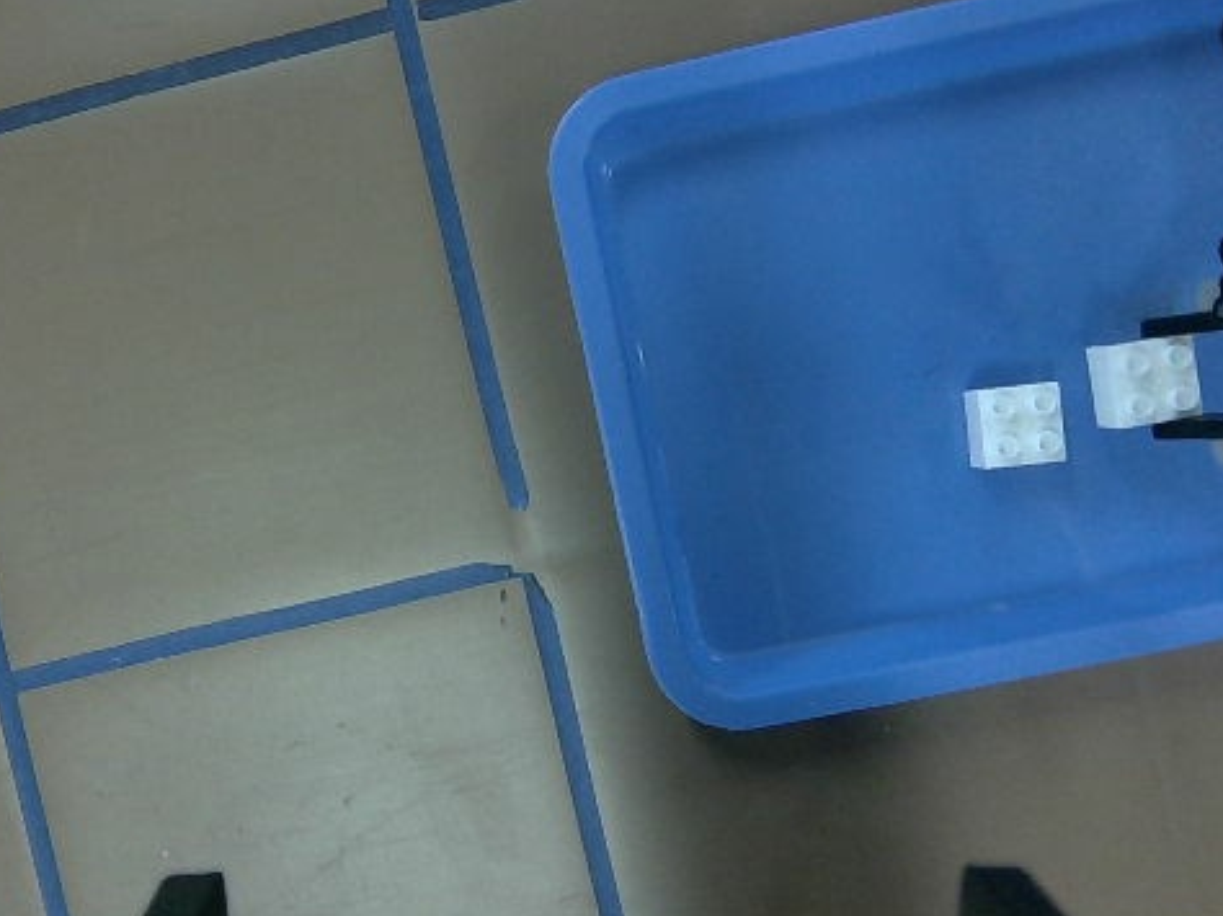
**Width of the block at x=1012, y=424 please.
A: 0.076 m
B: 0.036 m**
B

